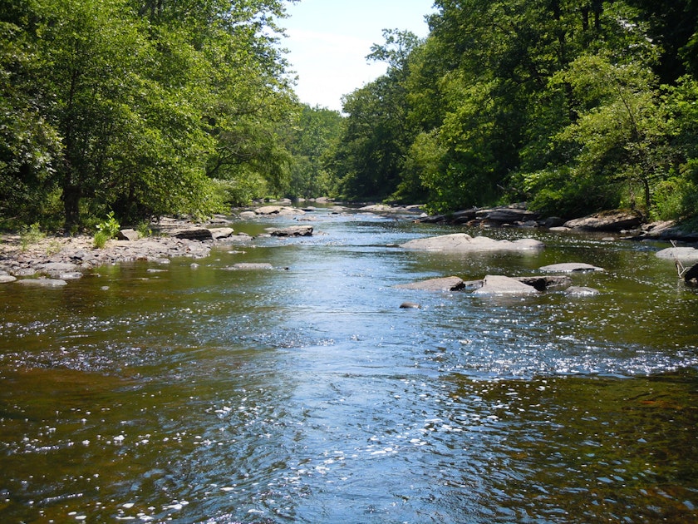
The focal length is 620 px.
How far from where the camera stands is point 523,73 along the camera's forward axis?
36.3 meters

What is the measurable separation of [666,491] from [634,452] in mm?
642

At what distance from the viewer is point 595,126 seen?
25891mm

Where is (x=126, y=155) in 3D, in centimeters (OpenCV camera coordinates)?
(-730, -348, 2022)

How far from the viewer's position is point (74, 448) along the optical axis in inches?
183

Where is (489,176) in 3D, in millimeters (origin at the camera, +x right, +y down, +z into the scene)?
(8875, -5398, 39031)

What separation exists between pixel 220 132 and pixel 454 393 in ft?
95.7

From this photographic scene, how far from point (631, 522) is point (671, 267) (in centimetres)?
1279

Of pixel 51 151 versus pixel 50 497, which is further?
pixel 51 151

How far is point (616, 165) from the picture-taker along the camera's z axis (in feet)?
88.0

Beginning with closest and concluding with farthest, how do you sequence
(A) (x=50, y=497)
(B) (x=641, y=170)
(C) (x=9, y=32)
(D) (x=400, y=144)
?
(A) (x=50, y=497), (C) (x=9, y=32), (B) (x=641, y=170), (D) (x=400, y=144)

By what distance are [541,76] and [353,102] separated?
39904mm

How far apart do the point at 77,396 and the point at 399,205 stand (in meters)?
54.6

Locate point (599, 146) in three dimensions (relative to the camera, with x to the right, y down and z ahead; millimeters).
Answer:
(10673, -4903, 26234)

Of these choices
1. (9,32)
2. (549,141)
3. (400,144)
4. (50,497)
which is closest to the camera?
(50,497)

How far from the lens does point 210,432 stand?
16.7 ft

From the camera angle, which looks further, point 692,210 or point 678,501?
point 692,210

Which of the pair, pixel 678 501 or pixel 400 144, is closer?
pixel 678 501

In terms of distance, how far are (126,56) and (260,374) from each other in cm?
1635

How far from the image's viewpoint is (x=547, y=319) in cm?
949

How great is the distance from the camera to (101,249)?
57.4 ft

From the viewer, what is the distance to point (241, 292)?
481 inches

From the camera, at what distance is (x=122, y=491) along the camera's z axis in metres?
4.03
